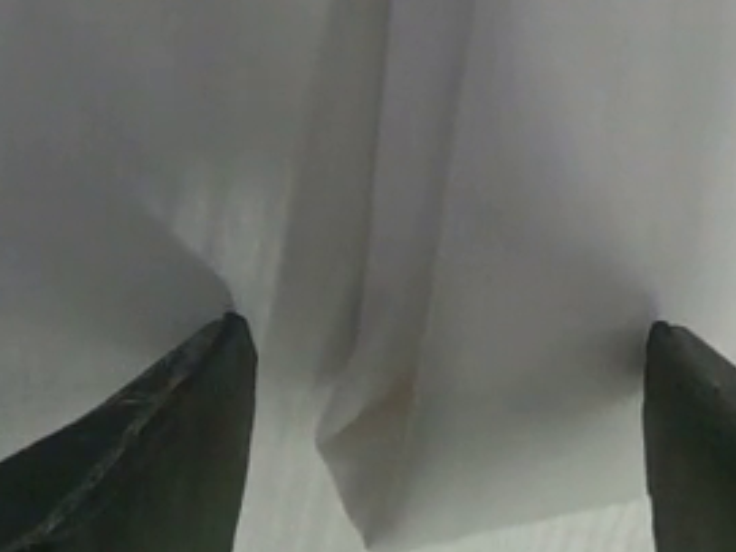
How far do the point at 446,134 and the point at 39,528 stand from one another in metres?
0.076

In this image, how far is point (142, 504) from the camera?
9.8 cm

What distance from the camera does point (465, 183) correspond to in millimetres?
145

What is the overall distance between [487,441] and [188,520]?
6.4 centimetres

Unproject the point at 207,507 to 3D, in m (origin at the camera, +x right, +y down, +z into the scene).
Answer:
(-0.016, 0.023, 0.122)

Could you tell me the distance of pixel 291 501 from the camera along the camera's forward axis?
170 mm

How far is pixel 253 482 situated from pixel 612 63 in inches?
2.95

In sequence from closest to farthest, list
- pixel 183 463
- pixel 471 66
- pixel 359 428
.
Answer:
pixel 183 463, pixel 471 66, pixel 359 428

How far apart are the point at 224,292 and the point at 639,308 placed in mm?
62

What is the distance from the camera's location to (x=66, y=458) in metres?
0.099

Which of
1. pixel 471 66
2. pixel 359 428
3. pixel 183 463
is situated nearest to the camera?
pixel 183 463

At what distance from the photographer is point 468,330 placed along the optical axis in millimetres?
156

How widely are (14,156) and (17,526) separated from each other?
5.4cm

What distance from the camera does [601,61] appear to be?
0.143 m

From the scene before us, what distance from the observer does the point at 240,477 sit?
14.1cm

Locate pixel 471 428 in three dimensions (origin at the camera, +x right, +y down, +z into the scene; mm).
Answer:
(15, 21, 166)

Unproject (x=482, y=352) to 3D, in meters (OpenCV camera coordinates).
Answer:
(0.016, 0.010, 0.159)

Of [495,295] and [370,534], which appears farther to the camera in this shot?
[370,534]

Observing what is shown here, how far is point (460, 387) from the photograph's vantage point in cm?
16.0

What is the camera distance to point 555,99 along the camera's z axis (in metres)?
0.143

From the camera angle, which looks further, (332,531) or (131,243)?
(332,531)

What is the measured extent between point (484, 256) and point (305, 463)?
40mm
